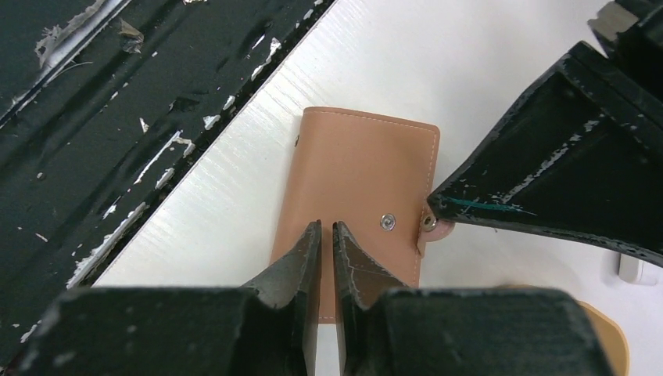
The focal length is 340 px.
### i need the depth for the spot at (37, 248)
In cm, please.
14.0 centimetres

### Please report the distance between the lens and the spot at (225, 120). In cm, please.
16.4 centimetres

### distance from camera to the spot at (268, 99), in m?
0.170 metres

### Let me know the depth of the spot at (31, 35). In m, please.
0.132 metres

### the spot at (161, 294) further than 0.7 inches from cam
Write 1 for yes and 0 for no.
1

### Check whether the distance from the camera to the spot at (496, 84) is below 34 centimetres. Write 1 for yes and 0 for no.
1

